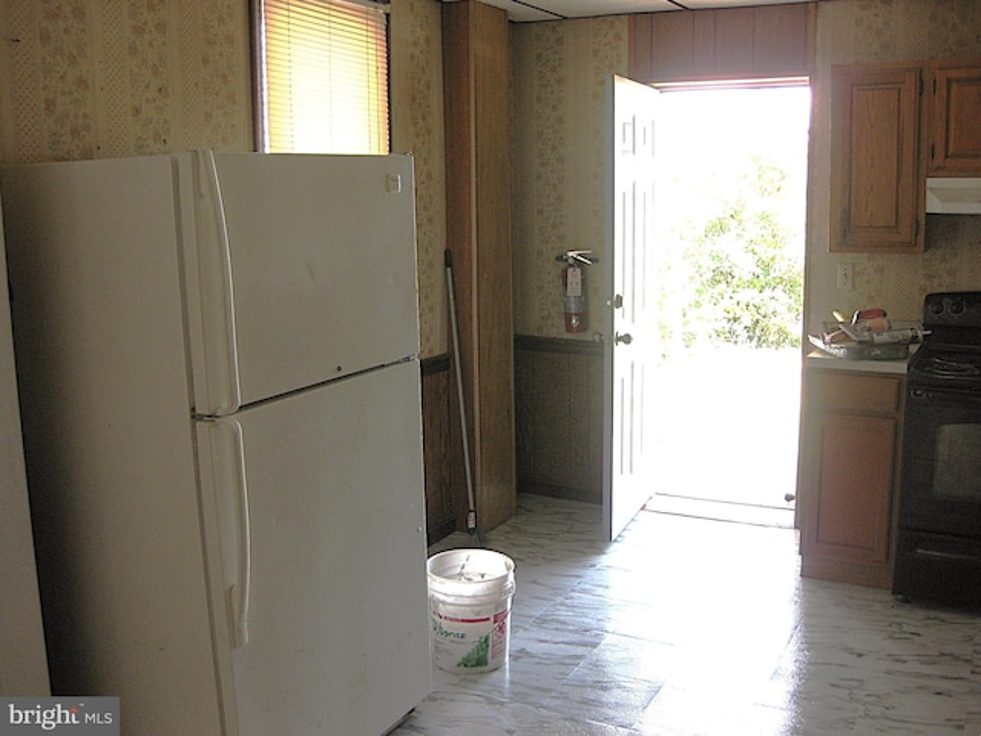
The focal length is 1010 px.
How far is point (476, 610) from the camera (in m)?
3.260
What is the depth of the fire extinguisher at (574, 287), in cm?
480.9
